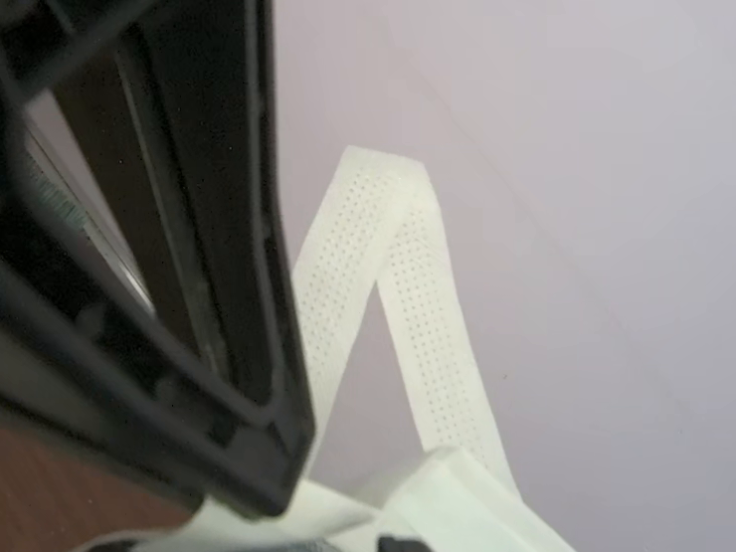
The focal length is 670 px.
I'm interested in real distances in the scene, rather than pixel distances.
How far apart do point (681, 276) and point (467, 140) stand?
15.8 centimetres

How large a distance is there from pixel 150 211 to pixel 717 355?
19.08 inches

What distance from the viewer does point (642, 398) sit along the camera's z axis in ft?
1.716

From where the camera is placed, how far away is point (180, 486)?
92 millimetres

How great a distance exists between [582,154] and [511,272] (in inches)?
3.52

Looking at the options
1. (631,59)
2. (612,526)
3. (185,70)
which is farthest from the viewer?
(612,526)

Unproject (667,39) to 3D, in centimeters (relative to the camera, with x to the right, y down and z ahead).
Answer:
(18.3, -14.3, 46.3)

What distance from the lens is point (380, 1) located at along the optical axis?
488mm

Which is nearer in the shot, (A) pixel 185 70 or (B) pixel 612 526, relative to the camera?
(A) pixel 185 70

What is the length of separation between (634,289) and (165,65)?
46.4 cm

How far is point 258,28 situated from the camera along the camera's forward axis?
0.296ft

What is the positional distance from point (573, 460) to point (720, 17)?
11.60 inches

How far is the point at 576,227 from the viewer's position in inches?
19.75

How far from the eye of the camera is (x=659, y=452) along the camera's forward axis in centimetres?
53.0

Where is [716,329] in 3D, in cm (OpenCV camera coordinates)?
(21.8, 2.9, 50.2)

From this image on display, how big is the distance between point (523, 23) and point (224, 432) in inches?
17.39

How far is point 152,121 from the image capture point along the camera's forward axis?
0.091 m

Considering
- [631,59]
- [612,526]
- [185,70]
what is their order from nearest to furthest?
[185,70] < [631,59] < [612,526]

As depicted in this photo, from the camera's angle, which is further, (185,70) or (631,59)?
(631,59)

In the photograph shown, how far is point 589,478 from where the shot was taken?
0.546m

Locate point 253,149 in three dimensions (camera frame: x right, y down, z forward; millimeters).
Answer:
(-16, -16, 91)

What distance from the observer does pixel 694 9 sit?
1.496 ft
